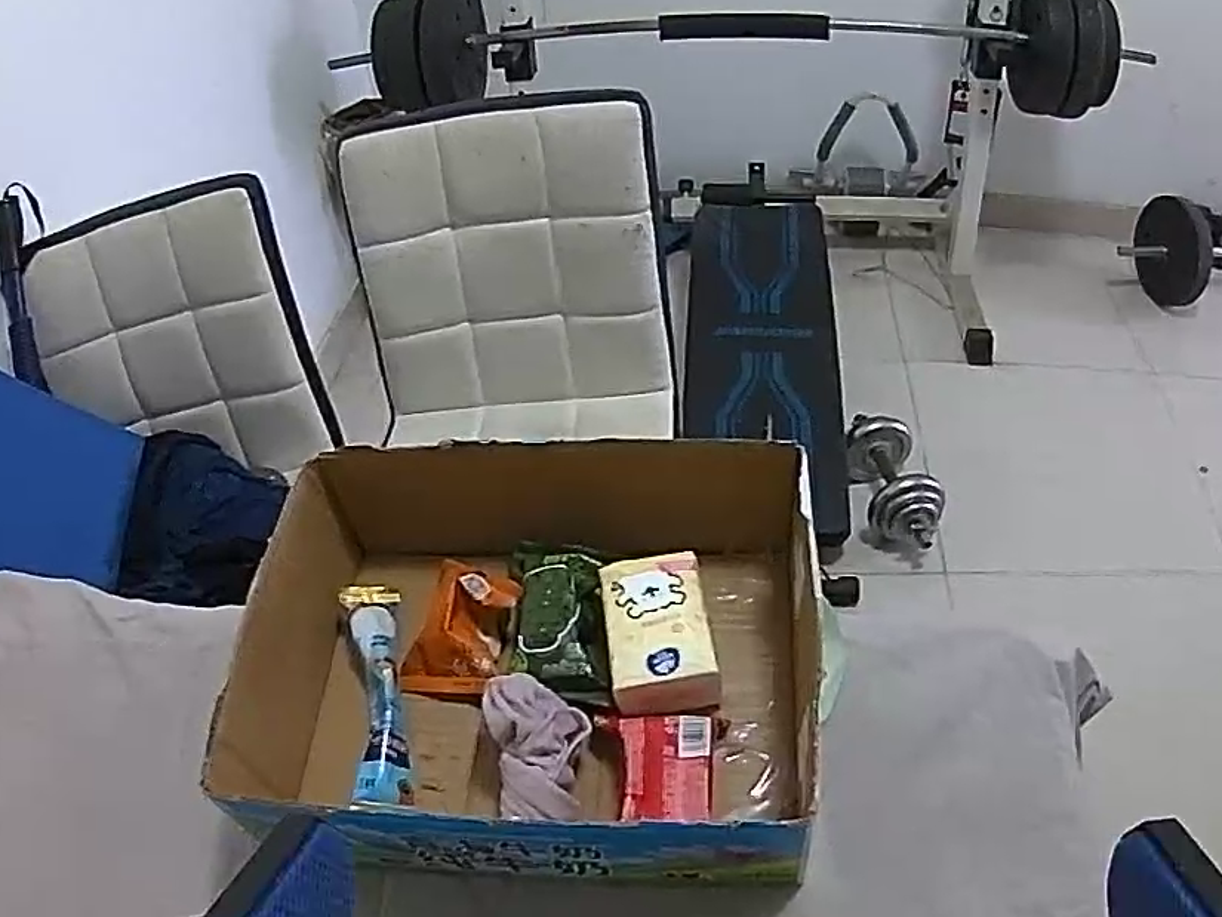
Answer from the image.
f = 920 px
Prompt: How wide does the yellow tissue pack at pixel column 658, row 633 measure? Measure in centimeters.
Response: It measures about 6.3 cm.

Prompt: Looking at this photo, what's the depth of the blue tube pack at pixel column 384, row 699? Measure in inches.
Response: Somewhere near 21.3 in.

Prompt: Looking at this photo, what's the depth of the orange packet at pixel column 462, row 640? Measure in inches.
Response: The camera is 21.9 in from the orange packet at pixel column 462, row 640.

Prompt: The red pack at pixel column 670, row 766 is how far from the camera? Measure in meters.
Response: The depth is 0.508 m.

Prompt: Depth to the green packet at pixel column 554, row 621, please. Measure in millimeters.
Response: Estimated at 556 mm.

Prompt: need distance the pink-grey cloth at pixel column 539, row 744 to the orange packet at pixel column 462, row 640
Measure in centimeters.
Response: It's about 9.9 cm.

